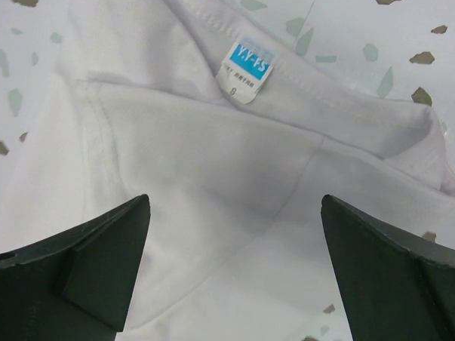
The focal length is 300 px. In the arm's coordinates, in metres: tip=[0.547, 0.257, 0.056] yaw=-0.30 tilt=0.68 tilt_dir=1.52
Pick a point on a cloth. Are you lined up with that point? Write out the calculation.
Cloth: at (136, 120)
Where the gripper would land if lowered straight down: (245, 183)
Gap right in the picture: about -0.066 m
Gap up in the picture: about 0.038 m
Picture right, in the arm's axes = (cos(yaw), sin(yaw)) = (cos(-0.30), sin(-0.30)) = (0.955, -0.296)
Picture up, in the arm's axes = (-sin(yaw), cos(yaw)) = (0.296, 0.955)
Move = gap right * picture right + gap up * picture up = -0.066 * (0.955, -0.296) + 0.038 * (0.296, 0.955) = (-0.052, 0.056) m
Goal = tip + move = (0.547, 0.257) + (-0.052, 0.056) = (0.495, 0.313) m
Length of the move = sqrt((-0.052)^2 + 0.056^2) = 0.076 m
Lined up (within 0.02 m)? 0.076 >= 0.02, so no
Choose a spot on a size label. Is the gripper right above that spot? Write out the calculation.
Size label: at (242, 75)
Where the gripper would land if lowered straight down: (245, 183)
Gap right in the picture: about -0.001 m
Gap up in the picture: about 0.063 m
Picture right, in the arm's axes = (cos(yaw), sin(yaw)) = (cos(-0.30), sin(-0.30)) = (0.955, -0.296)
Picture up, in the arm's axes = (-sin(yaw), cos(yaw)) = (0.296, 0.955)
Move = gap right * picture right + gap up * picture up = -0.001 * (0.955, -0.296) + 0.063 * (0.296, 0.955) = (0.018, 0.060) m
Goal = tip + move = (0.547, 0.257) + (0.018, 0.060) = (0.565, 0.317) m
Length of the move = sqrt(0.018^2 + 0.060^2) = 0.063 m
Lined up (within 0.02 m)? 0.063 >= 0.02, so no
